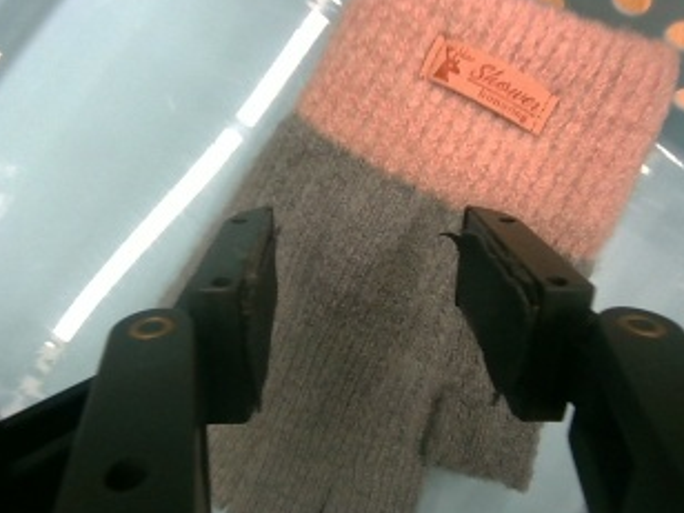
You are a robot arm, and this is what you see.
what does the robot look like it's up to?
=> It looks like the open gripper is positioned over a knit glove-like item, probably to pick it up or let it go.
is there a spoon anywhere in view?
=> No, there's no spoon in view.
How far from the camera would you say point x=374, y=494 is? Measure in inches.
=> 5.5 inches
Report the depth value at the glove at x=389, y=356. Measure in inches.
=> 5.6 inches
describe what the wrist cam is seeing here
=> A grey knit item with a pink ribbed band, which looks like a glove or mitten, is lying on a pale, shiny surface. The band has a small leather-look label on it. Two dark gripper fingers reach in from the bottom corners, and a dark patch with orange dots shows at the top right.
